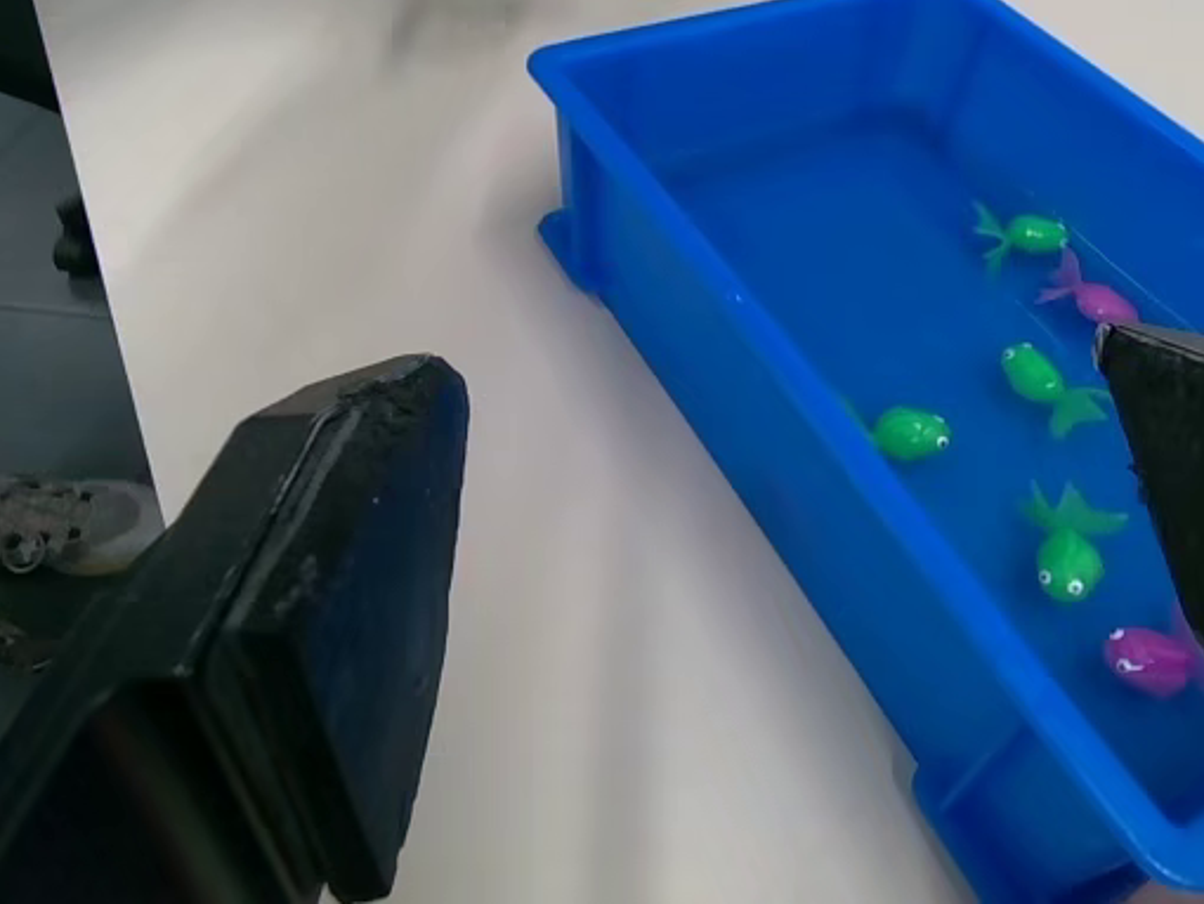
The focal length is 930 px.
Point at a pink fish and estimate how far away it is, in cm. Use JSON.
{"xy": [1101, 303], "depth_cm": 34.8}
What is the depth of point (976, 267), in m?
0.365
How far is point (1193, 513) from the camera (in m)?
0.081
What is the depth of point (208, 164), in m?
0.395
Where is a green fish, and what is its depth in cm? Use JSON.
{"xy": [1032, 374], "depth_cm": 31.9}
